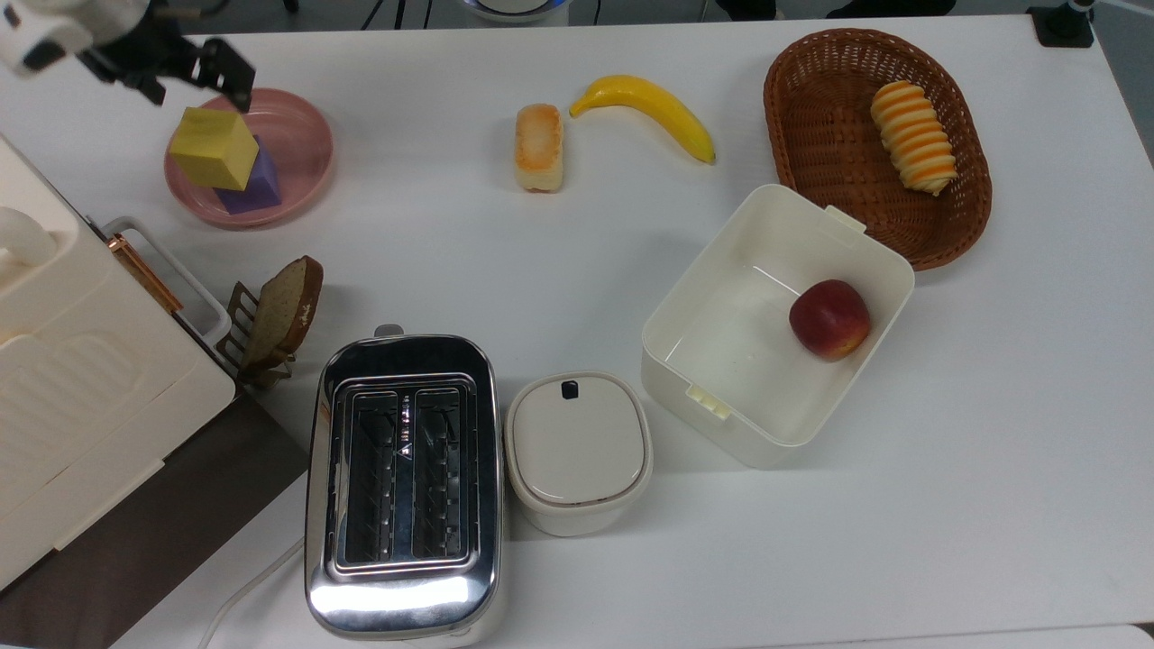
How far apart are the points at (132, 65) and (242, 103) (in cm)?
12.2
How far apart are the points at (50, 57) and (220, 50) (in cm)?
13.2
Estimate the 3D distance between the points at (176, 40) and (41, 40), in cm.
11.1
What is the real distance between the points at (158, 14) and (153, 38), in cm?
1.9
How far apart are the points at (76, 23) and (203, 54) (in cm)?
11.3
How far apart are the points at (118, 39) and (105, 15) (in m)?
0.04
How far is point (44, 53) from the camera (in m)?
0.62
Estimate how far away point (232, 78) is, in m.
0.73
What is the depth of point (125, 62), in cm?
67.5
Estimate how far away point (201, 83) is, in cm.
74.1
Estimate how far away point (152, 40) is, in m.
0.67
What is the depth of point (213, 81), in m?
0.75
